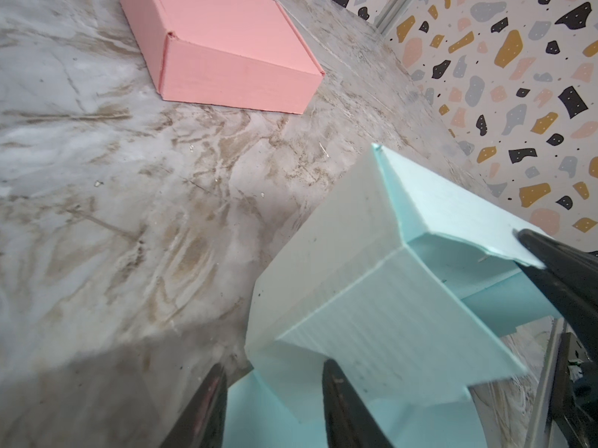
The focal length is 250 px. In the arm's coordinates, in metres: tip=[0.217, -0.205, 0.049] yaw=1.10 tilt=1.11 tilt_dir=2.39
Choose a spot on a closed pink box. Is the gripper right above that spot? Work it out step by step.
Closed pink box: pixel (230, 58)
Spot straight below the gripper: (230, 389)
Error right in the image: about -0.035 m
Error up in the image: about 0.190 m
Image right, in the arm's axes = (cos(yaw), sin(yaw)) = (cos(1.10), sin(1.10)) = (0.454, 0.891)
Image up, in the arm's axes = (-sin(yaw), cos(yaw)) = (-0.891, 0.454)
Move = error right * image right + error up * image up = -0.035 * (0.454, 0.891) + 0.190 * (-0.891, 0.454) = (-0.185, 0.055) m
New position = tip + move = (0.217, -0.205) + (-0.185, 0.055) = (0.032, -0.150) m
Length of the move = sqrt((-0.185)^2 + 0.055^2) = 0.193 m
Lined up (within 0.02 m)? 0.193 >= 0.02, so no
